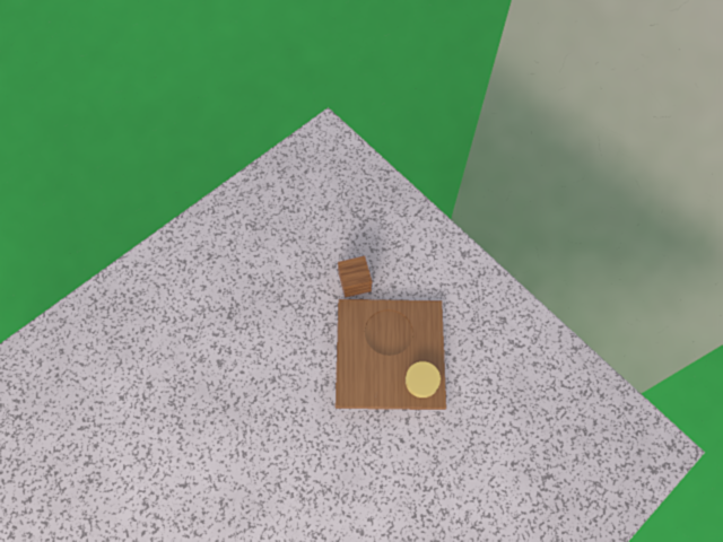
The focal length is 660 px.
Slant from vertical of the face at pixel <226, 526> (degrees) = 90 deg
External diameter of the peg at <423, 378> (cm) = 3 centimeters
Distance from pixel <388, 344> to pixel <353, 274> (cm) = 8 centimeters
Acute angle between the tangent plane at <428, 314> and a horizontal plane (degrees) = 0 deg
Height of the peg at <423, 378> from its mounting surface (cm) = 1 centimeter
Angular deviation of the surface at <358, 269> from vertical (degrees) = 90 deg
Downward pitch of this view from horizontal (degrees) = 66 deg
